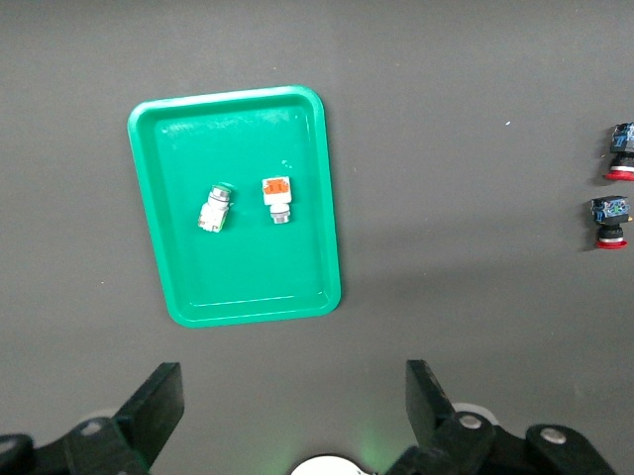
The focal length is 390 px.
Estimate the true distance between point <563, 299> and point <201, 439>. Estimated: 26.0 in.
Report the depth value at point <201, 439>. That's 26.7 in.
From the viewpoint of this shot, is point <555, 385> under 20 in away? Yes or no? No
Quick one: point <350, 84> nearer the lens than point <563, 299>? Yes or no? Yes
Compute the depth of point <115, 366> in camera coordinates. Somewhere near 25.0 in.
